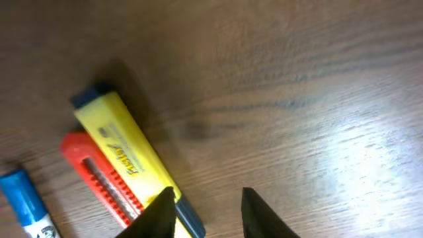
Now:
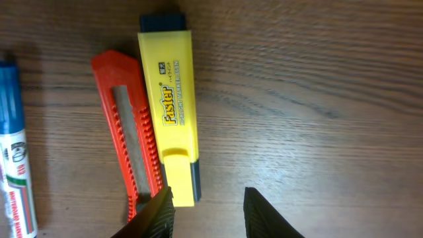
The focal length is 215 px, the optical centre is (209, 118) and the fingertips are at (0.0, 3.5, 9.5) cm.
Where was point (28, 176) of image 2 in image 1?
out of view
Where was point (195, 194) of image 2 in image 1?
[194, 232]
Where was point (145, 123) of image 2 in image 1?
[120, 182]
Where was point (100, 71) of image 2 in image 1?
[67, 151]
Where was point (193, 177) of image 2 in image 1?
[182, 218]
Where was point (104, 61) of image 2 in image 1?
[66, 143]
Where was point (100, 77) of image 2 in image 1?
[69, 156]
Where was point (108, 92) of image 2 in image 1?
[80, 166]
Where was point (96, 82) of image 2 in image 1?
[69, 161]
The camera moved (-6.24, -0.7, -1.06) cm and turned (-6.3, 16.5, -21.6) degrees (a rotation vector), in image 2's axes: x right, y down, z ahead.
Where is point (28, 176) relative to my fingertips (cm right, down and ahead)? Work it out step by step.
Match in image 1: out of view, so can't triangulate
Estimated depth ≈ 13.9 cm
Right of the camera = (x − centre x) × depth / focal length = (28 − 209) × 13.9 / 215 = -11.7 cm
Down from the camera = (y − centre y) × depth / focal length = (176 − 118) × 13.9 / 215 = 3.7 cm
From the fingertips = (right, down, depth) − fingertips = (-11.7, 3.7, 13.9) − (0.0, 3.5, 9.5) = (-11.7, 0.2, 4.4) cm
If I closed now, would that point be between the fingertips? no
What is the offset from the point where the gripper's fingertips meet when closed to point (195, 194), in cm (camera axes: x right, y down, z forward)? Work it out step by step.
Match in image 1: (194, 232)
Lens distortion: small
Corrected for the turn = (194, 232) rotated by (6.3, -16.5, 21.6) degrees = (93, 187)
Disparity in x = 93 − 195 = -102 px
Pixels from centre = 93 − 209 = -116 px
Depth = (focal length × move right − pixels from centre × move ahead) / disparity = (215 × (-6.24) − (-116) × (-1.06)) / (-102) = (-1341.6 − 122.96) / (-102) = -1464.56 / (-102) = 14.4 cm
Right of the camera = (x − centre x) × depth / focal length = (195 − 209) × 14.4 / 215 = -0.9 cm
Down from the camera = (y − centre y) × depth / focal length = (194 − 118) × 14.4 / 215 = 5.1 cm
From the fingertips = (right, down, depth) − fingertips = (-0.9, 5.1, 14.4) − (0.0, 3.5, 9.5) = (-0.9, 1.6, 4.9) cm
If I closed now, would that point be between the fingertips? no
